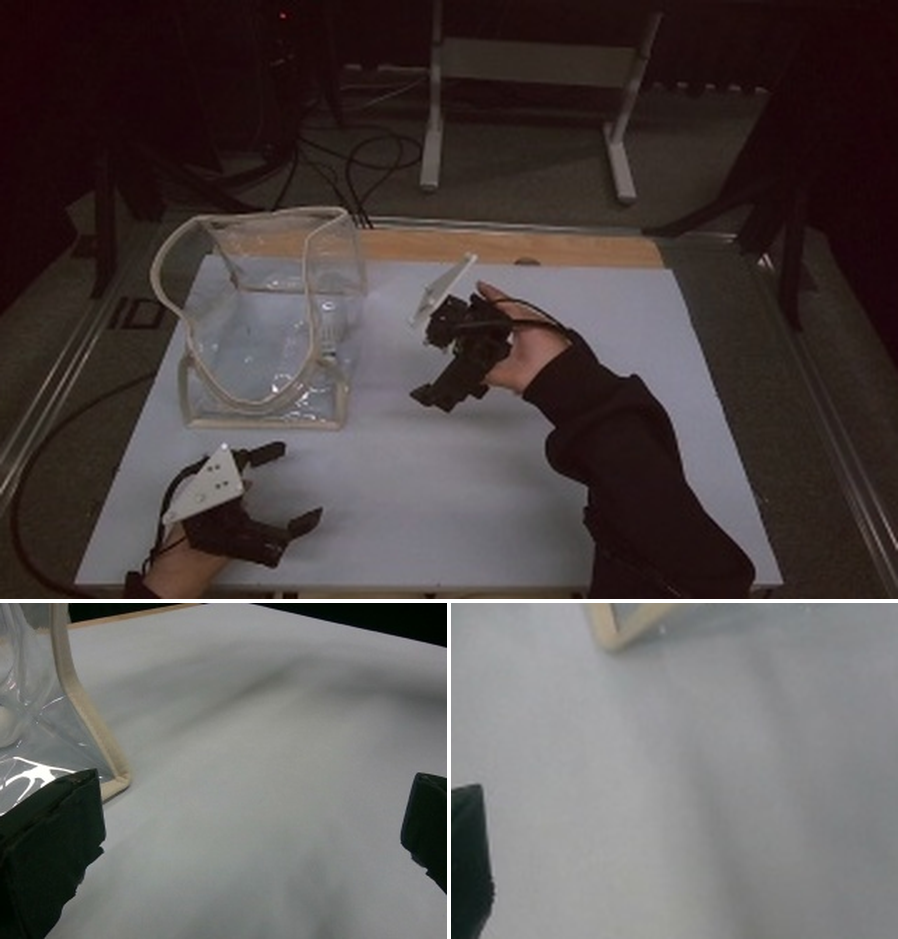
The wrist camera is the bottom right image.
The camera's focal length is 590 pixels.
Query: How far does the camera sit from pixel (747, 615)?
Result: 27.8 centimetres.
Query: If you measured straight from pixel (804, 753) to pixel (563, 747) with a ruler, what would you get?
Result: 10.7 centimetres.
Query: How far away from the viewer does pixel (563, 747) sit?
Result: 26.1 centimetres.
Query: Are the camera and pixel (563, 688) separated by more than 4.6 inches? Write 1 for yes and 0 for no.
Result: 1
